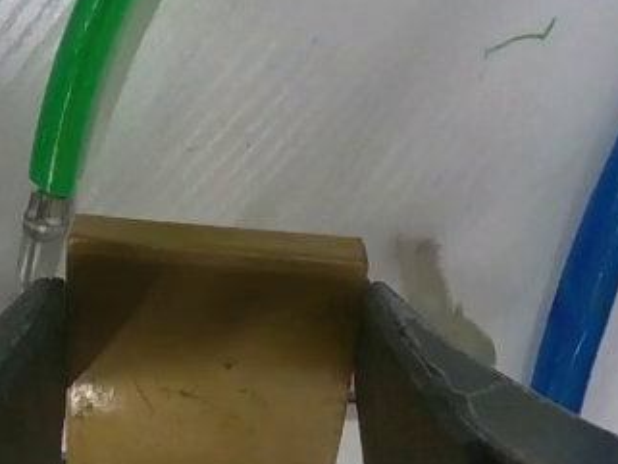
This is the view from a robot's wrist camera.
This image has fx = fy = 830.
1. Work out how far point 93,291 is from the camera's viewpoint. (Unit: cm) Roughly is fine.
Estimated at 13 cm.
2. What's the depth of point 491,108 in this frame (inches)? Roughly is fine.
8 in or so.
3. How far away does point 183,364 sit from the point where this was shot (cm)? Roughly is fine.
Roughly 14 cm.
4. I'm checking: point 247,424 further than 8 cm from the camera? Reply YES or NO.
YES
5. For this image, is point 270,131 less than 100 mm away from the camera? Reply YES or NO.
NO
